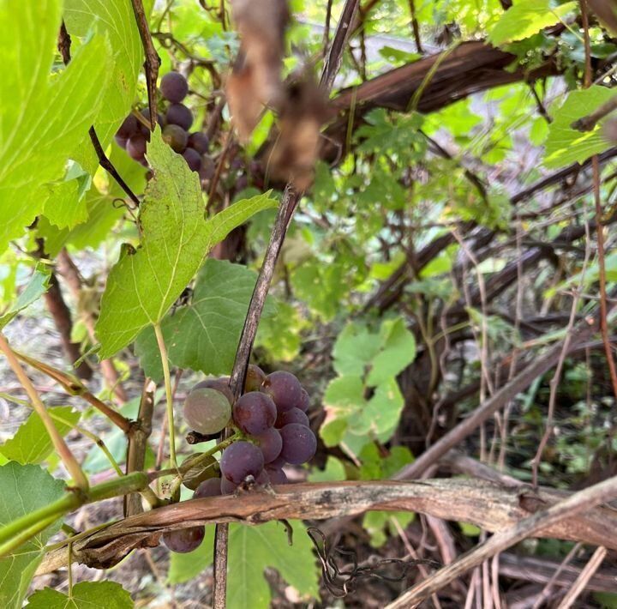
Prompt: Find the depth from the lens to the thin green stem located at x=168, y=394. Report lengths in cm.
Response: 30.2 centimeters

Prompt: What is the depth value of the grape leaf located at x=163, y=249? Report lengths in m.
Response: 0.308 meters

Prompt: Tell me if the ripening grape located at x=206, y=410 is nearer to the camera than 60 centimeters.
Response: yes

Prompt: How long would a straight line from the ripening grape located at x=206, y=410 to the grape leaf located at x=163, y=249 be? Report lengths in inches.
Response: 2.5 inches

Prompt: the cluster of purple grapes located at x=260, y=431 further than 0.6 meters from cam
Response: no

